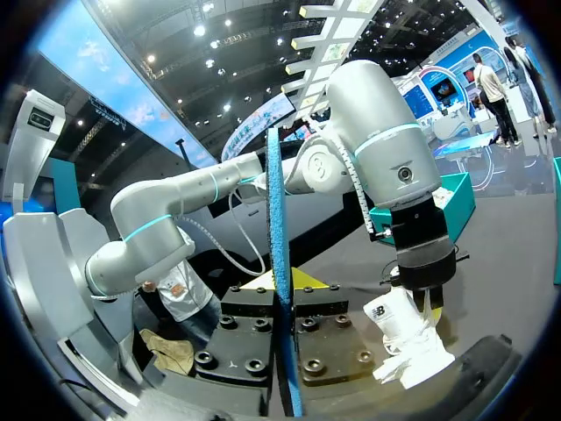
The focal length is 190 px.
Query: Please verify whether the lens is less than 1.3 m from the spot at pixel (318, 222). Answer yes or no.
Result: No
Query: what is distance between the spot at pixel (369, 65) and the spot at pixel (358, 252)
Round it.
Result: 0.74 m
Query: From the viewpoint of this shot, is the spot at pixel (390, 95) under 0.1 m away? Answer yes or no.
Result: No
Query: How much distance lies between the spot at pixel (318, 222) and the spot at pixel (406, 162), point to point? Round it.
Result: 2.65 m
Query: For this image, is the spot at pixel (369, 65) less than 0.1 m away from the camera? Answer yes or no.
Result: No
